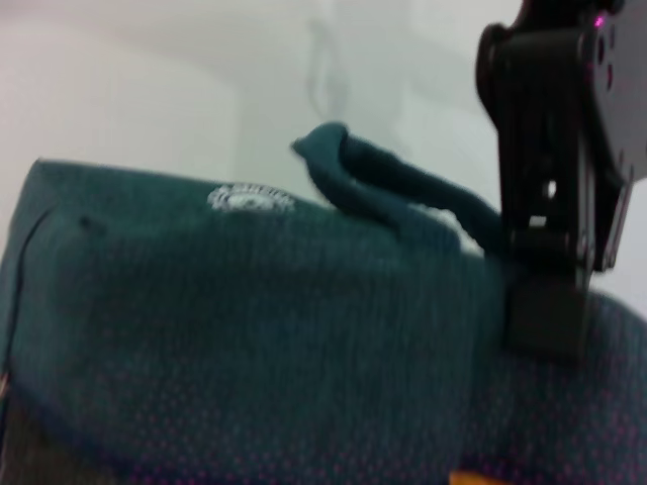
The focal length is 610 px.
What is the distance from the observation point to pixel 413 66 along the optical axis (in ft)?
1.426

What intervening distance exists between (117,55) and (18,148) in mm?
72

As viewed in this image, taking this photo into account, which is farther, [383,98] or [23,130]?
[383,98]

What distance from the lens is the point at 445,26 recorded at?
1.491 ft

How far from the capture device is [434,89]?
0.443 meters

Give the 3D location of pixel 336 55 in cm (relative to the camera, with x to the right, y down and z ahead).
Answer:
(0.4, -12.2, 39.7)

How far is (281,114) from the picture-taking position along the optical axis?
0.368m

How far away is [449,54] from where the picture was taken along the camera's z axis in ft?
1.497

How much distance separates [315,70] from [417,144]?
9.0 centimetres

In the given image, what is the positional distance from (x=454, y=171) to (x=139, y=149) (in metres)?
0.230

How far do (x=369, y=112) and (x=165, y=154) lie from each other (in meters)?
0.144

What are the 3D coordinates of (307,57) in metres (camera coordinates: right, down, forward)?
(-0.014, -0.117, 0.385)

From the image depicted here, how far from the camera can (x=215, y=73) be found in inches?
13.67

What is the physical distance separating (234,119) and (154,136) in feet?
0.160

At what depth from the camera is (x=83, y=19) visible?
0.313 m

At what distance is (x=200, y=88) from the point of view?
34.0 centimetres

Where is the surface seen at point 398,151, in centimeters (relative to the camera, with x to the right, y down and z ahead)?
(4.6, -6.3, 41.6)

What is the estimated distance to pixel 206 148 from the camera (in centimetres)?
33.8

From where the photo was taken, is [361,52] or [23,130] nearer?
[23,130]

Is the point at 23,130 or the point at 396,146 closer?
the point at 23,130

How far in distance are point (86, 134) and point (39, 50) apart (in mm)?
45
